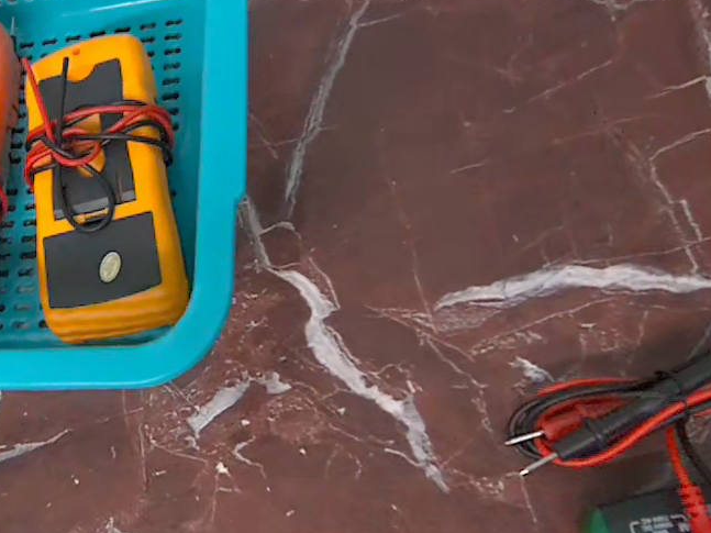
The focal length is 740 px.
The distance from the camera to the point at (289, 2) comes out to 41.3cm.
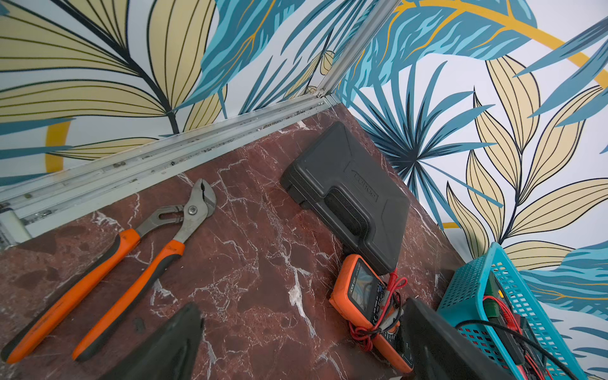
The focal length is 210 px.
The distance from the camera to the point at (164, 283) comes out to 22.9cm.
